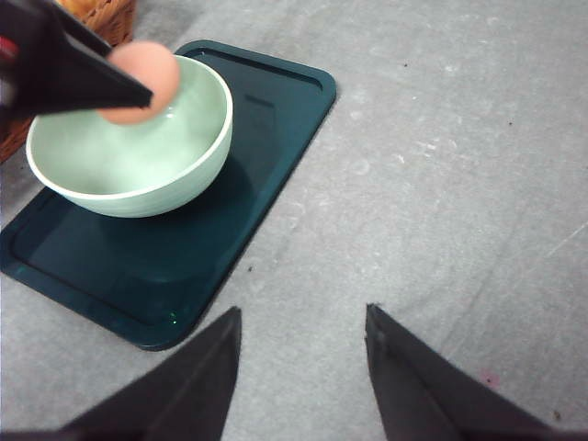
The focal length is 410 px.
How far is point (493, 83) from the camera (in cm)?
36.5
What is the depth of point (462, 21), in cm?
41.4
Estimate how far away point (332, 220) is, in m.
0.30
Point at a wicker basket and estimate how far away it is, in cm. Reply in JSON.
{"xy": [102, 16], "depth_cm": 34.6}
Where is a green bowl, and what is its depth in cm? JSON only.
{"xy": [129, 156], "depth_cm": 32.2}
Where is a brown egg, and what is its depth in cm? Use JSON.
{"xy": [142, 81], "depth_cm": 23.8}
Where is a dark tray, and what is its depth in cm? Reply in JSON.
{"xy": [247, 192], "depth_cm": 31.0}
